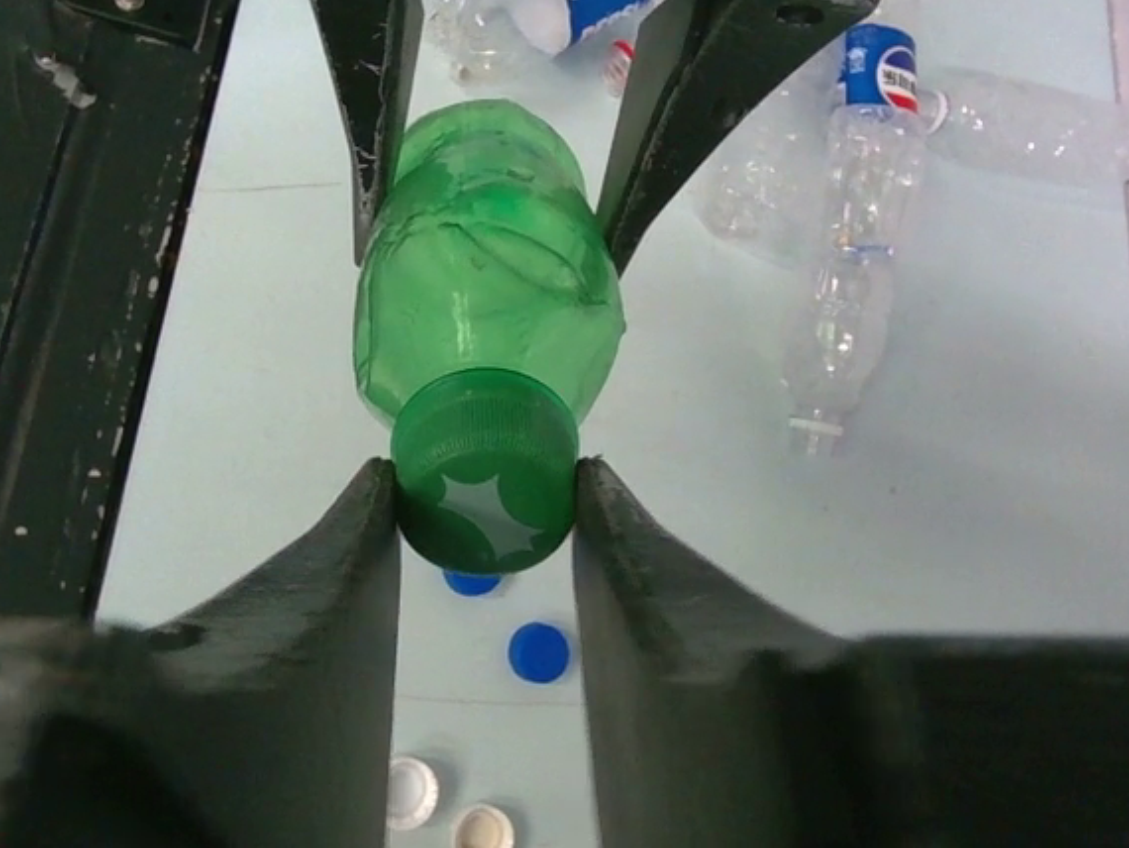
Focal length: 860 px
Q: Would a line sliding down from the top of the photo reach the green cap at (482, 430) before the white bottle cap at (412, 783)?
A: yes
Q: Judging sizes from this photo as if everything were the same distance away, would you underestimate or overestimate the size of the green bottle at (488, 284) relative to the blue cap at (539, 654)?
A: overestimate
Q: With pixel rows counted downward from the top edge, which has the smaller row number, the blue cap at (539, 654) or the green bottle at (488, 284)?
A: the green bottle
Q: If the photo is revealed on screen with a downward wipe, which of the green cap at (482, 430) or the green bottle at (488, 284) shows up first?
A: the green bottle
